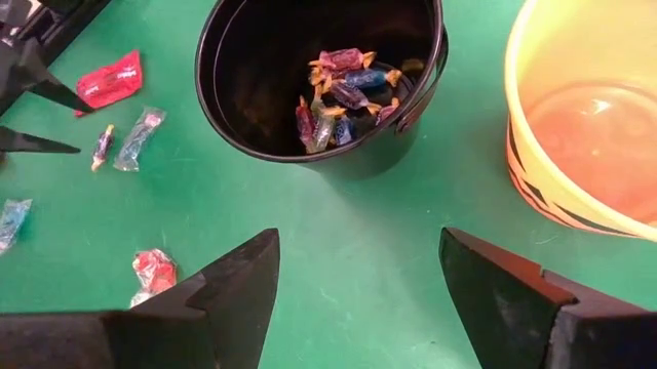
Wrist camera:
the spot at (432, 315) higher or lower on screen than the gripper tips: Lower
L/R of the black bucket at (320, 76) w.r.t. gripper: Left
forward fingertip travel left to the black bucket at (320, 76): 213 millimeters
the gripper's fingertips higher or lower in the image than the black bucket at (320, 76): Lower
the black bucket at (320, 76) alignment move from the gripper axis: Left: 23 millimeters; up: 42 millimeters
